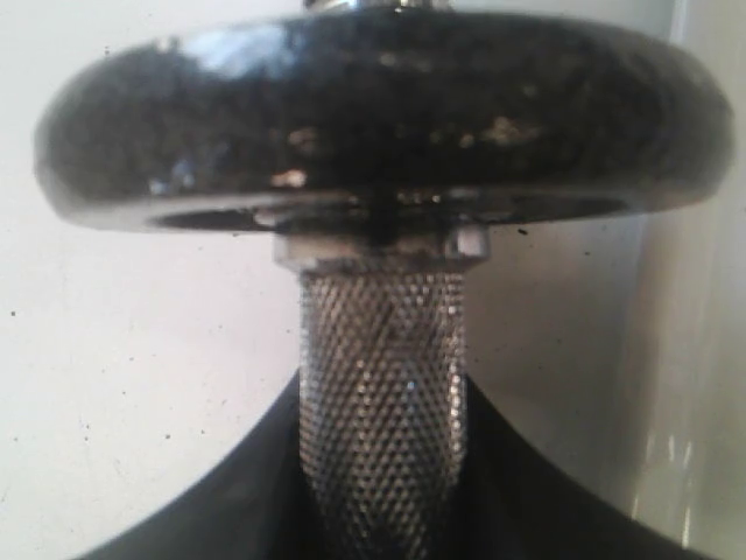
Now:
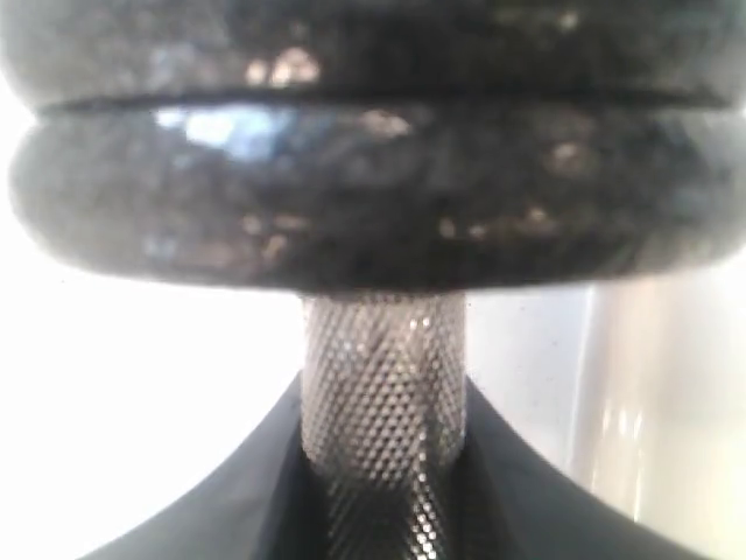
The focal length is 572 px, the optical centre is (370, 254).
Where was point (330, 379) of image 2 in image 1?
moved
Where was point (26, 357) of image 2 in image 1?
out of view
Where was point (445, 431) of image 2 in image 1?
moved
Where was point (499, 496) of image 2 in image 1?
on the gripper
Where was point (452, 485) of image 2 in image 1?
on the gripper
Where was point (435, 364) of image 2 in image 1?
moved
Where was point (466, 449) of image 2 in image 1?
on the gripper
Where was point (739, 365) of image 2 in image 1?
out of view
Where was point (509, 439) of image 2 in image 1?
on the gripper
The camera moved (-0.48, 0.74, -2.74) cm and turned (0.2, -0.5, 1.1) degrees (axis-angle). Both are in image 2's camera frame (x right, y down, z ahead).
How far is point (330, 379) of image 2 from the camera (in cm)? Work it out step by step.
Match in image 1: it moved, so can't triangulate
Depth ≈ 8.1 cm
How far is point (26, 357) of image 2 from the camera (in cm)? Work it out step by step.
Match in image 1: out of view, so can't triangulate
Depth ≈ 21.7 cm
